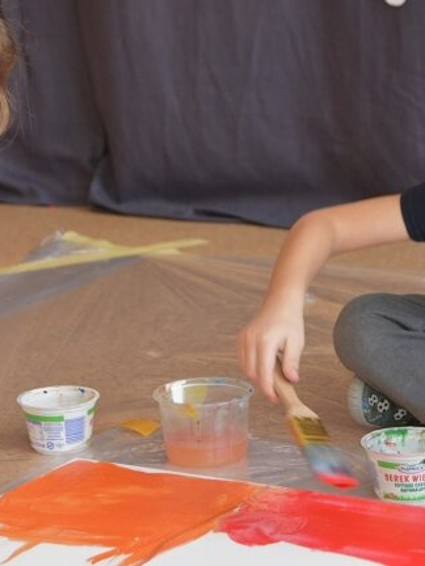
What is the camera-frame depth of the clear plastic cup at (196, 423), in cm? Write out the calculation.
Edges: (153, 394), (252, 394)
Physical size across the line of sight: about 11.9 cm
Size in pixels = 252 - 153 = 99 px
Focal length: about 2470 px
Depth = focal length * physical size / size in pixels = 2470 * 11.9 / 99 = 296.9 cm
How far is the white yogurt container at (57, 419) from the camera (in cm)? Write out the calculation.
Edges: (16, 399), (99, 399)
Physical size across the line of sight: about 10.2 cm
Size in pixels = 99 - 16 = 83 px
Depth = focal length * physical size / size in pixels = 2470 * 10.2 / 83 = 303.5 cm
